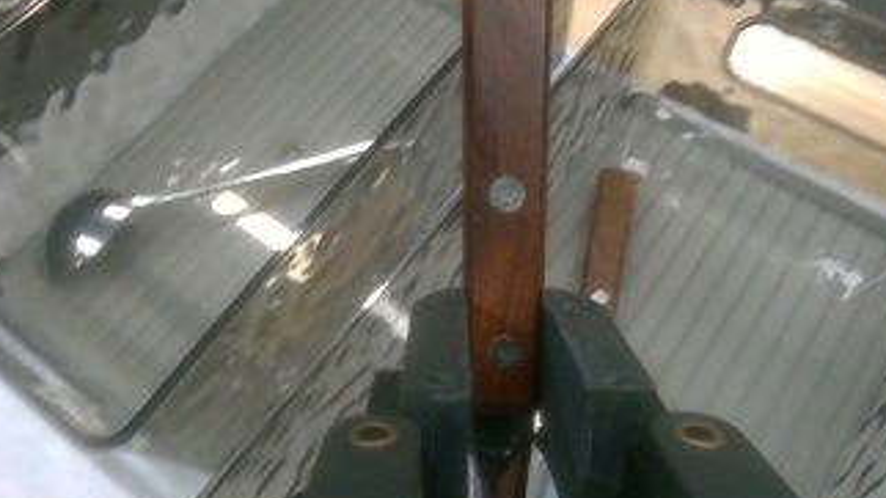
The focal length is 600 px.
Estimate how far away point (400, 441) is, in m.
0.065
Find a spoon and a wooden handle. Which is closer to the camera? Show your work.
Spoon: pixel (89, 221), depth ≈ 26.2 cm
Wooden handle: pixel (513, 158), depth ≈ 8.3 cm
Compare the depths: 8.3 < 26.2
Answer: wooden handle
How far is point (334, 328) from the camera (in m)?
0.235
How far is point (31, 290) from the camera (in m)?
0.261
